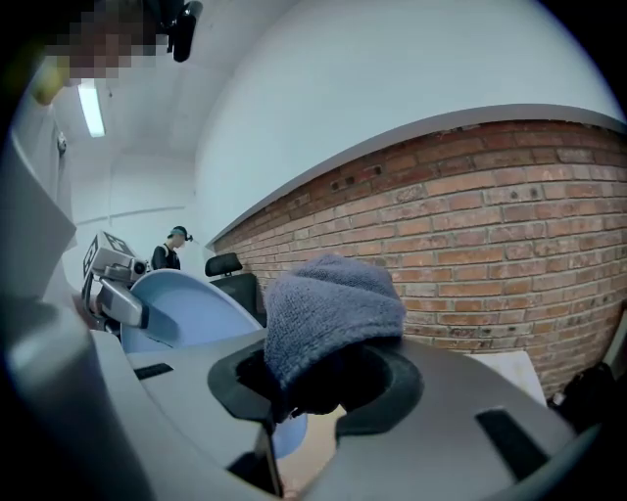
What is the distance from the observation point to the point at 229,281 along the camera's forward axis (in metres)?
1.247

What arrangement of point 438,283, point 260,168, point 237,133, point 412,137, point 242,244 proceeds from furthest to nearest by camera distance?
point 242,244, point 237,133, point 260,168, point 438,283, point 412,137

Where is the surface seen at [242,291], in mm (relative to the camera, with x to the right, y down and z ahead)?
(-647, 357, 1220)

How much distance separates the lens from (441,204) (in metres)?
0.401

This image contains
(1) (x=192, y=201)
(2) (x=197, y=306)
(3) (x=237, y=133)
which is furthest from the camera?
(1) (x=192, y=201)

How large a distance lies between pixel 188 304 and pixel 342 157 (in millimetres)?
596

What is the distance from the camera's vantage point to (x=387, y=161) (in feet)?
1.587

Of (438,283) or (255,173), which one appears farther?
(255,173)

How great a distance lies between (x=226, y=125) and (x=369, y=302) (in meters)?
1.708

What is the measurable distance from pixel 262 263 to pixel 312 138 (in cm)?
100.4

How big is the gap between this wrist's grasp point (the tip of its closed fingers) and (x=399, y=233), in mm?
536

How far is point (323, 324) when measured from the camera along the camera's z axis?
66 millimetres

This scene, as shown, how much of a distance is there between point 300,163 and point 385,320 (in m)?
0.647

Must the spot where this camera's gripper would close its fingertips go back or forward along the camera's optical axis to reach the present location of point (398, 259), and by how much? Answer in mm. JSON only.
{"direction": "forward", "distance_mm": 426}

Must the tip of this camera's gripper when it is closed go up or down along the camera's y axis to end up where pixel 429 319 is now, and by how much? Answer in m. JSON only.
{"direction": "down", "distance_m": 0.224}

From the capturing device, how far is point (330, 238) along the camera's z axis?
0.723 m

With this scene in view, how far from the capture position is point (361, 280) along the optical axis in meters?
0.087

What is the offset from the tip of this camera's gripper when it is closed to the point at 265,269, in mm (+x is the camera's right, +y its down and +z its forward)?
(-399, 100, 1081)

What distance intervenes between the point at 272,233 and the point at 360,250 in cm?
65.1

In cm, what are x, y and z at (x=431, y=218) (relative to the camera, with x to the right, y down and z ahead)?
(40.5, -11.3, 43.0)

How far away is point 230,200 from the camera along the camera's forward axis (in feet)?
3.496

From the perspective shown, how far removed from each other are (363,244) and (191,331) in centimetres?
61.4

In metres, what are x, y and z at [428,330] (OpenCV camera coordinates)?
(0.474, 0.331, 0.483)

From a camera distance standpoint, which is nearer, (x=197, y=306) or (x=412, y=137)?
(x=197, y=306)

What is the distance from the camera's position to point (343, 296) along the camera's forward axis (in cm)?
7.5

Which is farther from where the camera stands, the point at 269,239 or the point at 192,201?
the point at 192,201

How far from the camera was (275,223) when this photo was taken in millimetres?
992
